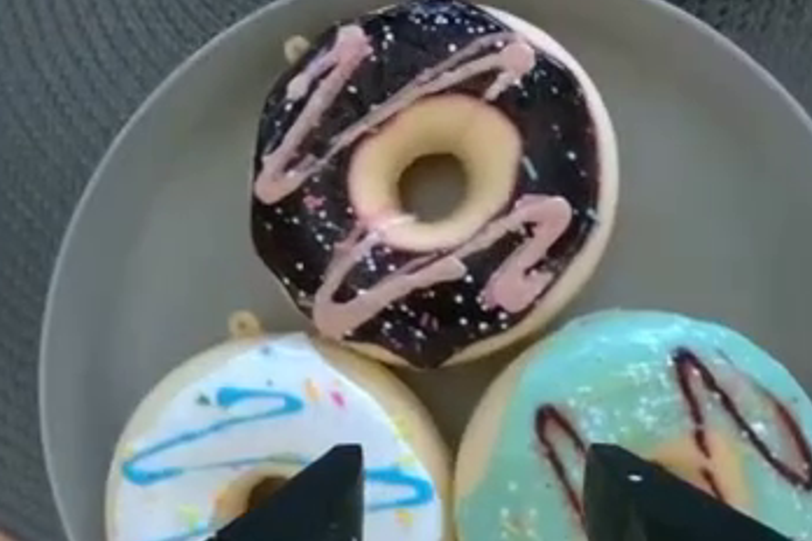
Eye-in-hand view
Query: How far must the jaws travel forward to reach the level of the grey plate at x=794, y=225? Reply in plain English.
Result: To be level with the grey plate at x=794, y=225, the gripper must still advance 8 cm.
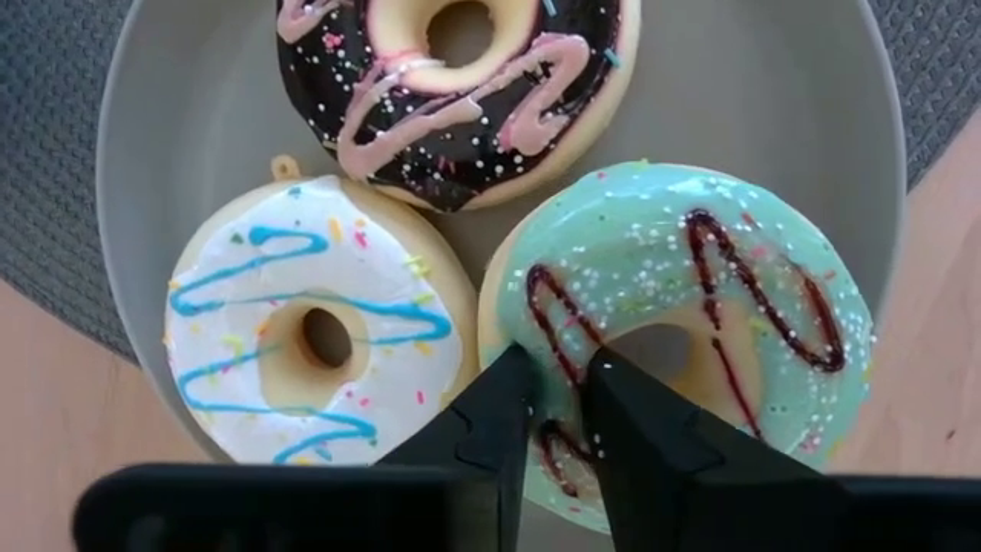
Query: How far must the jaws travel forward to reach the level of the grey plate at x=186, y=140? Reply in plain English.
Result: To be level with the grey plate at x=186, y=140, the gripper must still advance 4 cm.
